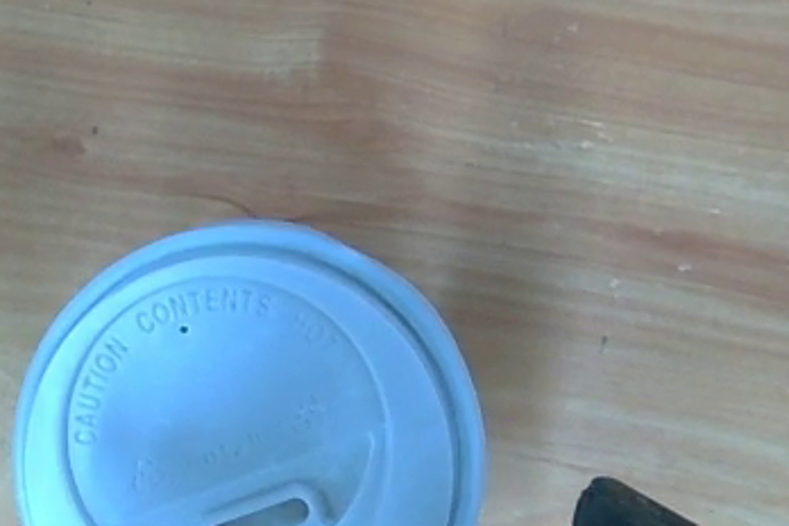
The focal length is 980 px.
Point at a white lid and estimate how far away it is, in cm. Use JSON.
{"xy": [252, 461], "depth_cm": 15.1}
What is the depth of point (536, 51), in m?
0.263
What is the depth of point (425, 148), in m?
0.268
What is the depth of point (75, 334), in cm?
15.2
